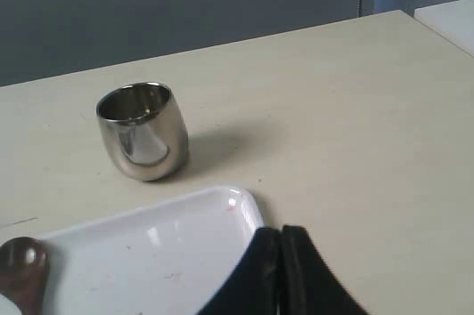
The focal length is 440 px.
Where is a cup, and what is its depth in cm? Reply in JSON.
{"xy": [143, 132], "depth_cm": 37.2}
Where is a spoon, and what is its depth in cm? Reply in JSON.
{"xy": [26, 287], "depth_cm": 31.8}
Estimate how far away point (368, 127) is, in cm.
44.6
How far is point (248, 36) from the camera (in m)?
0.829
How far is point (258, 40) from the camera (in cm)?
65.0
